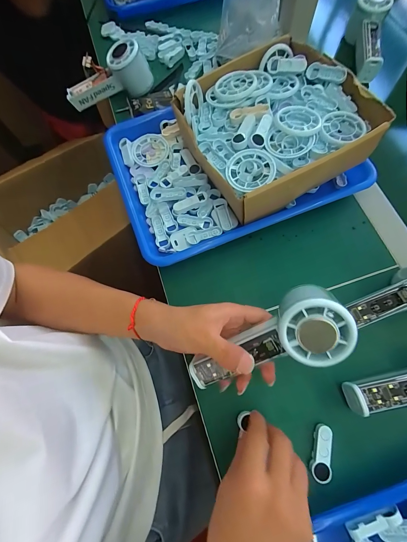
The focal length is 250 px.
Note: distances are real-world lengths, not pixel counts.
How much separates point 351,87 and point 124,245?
1.583 ft

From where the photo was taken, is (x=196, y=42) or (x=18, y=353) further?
(x=196, y=42)

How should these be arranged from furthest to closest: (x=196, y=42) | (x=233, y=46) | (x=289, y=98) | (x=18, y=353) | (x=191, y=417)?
(x=196, y=42) → (x=233, y=46) → (x=191, y=417) → (x=289, y=98) → (x=18, y=353)

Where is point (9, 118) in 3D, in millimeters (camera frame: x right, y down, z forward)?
(-829, -652, 1085)

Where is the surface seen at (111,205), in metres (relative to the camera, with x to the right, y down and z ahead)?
(-0.233, -0.165, 0.640)

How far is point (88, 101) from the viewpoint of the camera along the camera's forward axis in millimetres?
453

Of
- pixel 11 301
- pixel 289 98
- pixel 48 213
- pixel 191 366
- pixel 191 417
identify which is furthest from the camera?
pixel 48 213

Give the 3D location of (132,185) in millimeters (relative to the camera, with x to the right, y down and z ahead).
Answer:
(-108, -130, 385)

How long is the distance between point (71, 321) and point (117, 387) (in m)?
0.102

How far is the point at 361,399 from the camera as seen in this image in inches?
9.92

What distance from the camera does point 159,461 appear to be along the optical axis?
1.073 ft

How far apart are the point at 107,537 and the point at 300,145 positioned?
1.618 ft

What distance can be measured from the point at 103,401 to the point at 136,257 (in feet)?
1.208

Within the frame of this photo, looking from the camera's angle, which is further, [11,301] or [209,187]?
[209,187]

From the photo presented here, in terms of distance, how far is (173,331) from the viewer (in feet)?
0.814

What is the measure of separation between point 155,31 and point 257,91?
329 mm

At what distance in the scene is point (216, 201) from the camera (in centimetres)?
36.1

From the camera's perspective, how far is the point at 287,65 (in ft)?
1.104

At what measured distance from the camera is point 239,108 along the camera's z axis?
332mm

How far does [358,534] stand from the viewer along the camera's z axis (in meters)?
0.231

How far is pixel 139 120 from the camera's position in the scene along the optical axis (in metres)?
0.397

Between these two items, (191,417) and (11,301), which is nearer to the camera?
(11,301)

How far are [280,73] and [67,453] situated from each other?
0.497 meters
